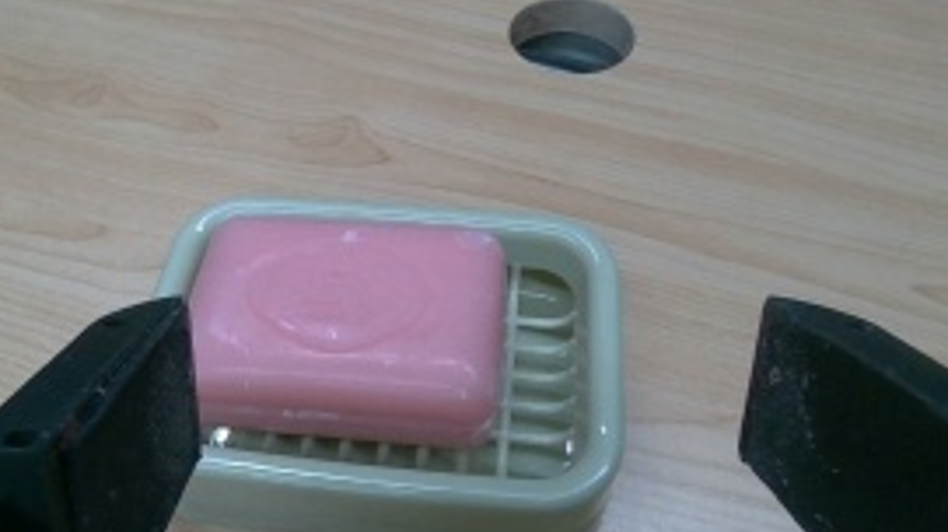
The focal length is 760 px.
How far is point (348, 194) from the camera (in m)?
0.26
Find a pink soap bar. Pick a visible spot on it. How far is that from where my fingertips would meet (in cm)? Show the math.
Where the fingertips would meet: at (468, 358), depth ≈ 11.2 cm
Pink soap bar: at (351, 309), depth ≈ 18.1 cm
Forward = object depth - fingertip depth = 18.1 - 11.2 = 6.9 cm
Right of the fingertips ≈ -2.2 cm
Down from the fingertips ≈ -0.8 cm
Distance = sqrt(forward^2 + right^2 + down^2) = sqrt(6.9^2 + (-2.2)^2 + (-0.8)^2) = 7.3 cm
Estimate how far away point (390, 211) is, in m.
0.21
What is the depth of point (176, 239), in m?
0.21
